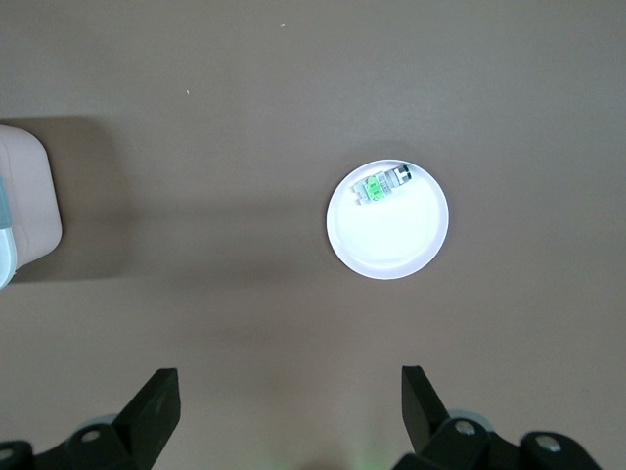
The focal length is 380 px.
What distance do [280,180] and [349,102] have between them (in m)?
0.15

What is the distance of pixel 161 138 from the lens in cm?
57.4

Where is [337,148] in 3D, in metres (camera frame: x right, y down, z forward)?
(0.034, -0.133, 0.570)

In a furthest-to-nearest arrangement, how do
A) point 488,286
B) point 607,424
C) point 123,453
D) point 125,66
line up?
point 607,424, point 488,286, point 125,66, point 123,453

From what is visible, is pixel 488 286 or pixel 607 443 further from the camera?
pixel 607 443

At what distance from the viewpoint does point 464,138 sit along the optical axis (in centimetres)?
56.3

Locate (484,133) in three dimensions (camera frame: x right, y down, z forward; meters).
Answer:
(0.252, -0.153, 0.560)

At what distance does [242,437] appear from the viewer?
0.68 metres

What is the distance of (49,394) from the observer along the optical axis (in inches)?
26.44

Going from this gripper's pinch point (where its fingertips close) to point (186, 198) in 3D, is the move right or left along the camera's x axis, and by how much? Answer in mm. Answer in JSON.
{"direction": "left", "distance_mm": 191}

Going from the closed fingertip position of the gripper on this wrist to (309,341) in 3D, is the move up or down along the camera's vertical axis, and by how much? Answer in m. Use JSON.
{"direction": "down", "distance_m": 0.116}

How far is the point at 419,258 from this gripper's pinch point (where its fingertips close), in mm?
463

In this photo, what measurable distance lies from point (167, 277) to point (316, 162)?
1.006 feet

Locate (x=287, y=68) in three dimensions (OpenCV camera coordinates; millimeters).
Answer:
(-41, -245, 548)

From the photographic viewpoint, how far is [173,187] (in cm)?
58.9

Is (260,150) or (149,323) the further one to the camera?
(149,323)

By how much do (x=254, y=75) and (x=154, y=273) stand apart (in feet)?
1.15

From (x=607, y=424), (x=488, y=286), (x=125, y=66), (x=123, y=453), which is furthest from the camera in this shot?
(x=607, y=424)

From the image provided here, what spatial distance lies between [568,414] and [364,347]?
38.2 cm

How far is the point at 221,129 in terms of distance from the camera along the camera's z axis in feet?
1.86

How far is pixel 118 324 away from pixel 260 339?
24.3 cm

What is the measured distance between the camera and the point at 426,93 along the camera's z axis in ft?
1.81

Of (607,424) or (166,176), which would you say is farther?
(607,424)

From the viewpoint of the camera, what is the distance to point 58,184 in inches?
23.29

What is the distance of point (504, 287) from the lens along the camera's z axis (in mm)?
609

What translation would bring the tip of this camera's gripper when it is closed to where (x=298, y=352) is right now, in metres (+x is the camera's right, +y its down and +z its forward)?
(-0.017, 0.138, 0.479)

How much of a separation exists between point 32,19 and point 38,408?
0.65 m
